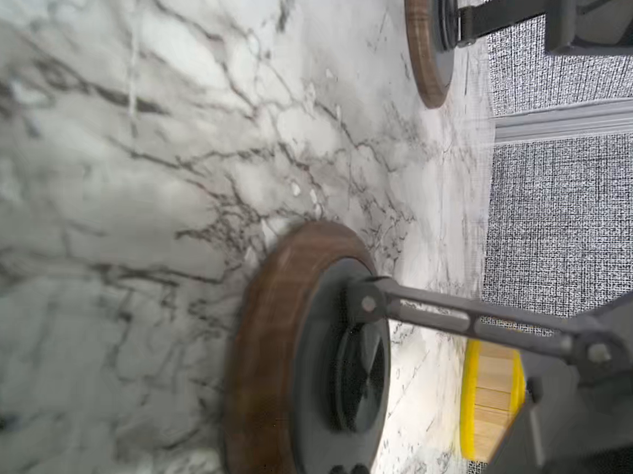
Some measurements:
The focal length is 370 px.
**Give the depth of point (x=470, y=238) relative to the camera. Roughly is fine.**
Roughly 41 centimetres.

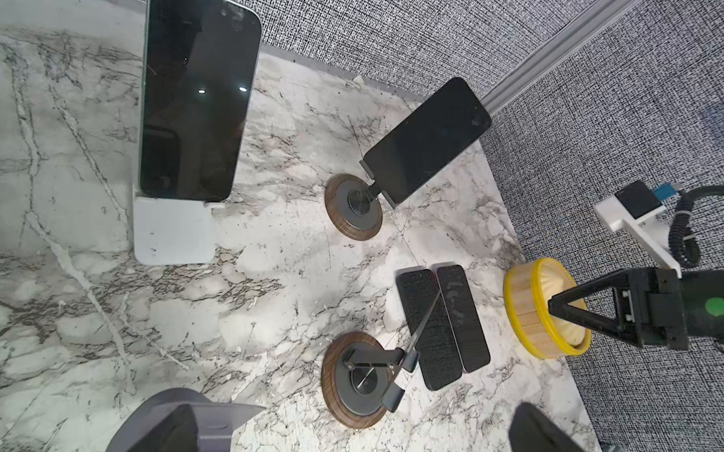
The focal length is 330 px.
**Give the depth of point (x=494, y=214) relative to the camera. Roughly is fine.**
Roughly 68 centimetres.

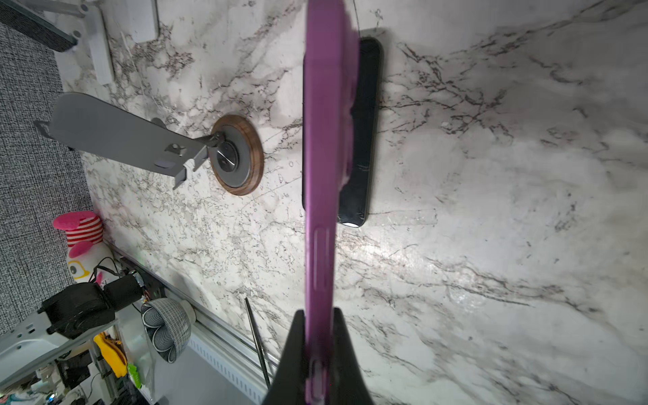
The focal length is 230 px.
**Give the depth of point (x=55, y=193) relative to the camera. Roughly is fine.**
Roughly 64 centimetres.

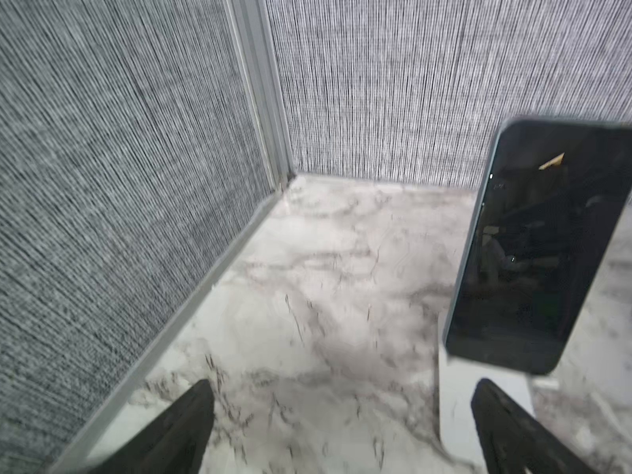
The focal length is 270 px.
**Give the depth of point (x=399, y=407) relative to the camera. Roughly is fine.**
Roughly 19 centimetres.

